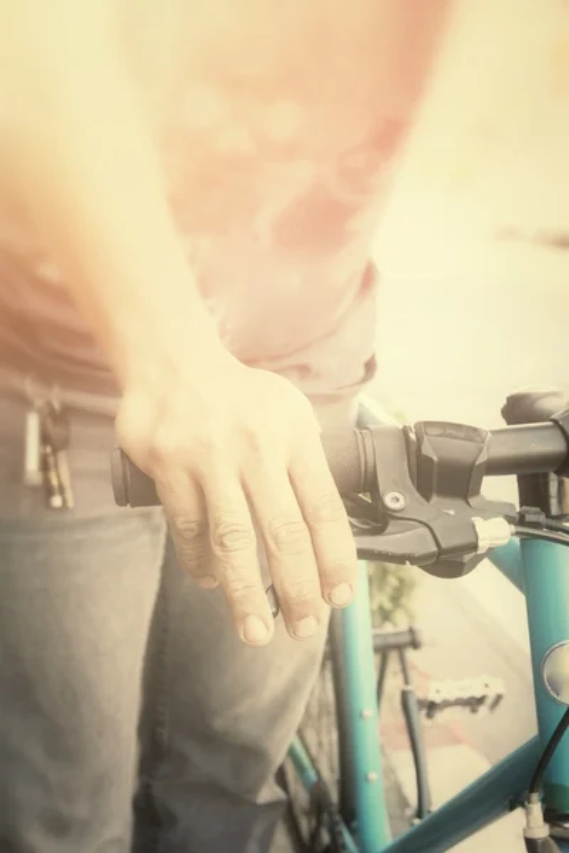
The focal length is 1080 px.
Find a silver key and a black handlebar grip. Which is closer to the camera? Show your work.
Silver key: pixel (33, 449), depth ~ 65.5 cm
Black handlebar grip: pixel (336, 449), depth ~ 49.8 cm
Comparison: 49.8 < 65.5
Closer: black handlebar grip
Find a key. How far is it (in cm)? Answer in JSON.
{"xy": [57, 454], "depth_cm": 66.0}
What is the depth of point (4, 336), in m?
0.650
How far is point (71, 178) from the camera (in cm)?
53.6
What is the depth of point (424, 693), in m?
0.794
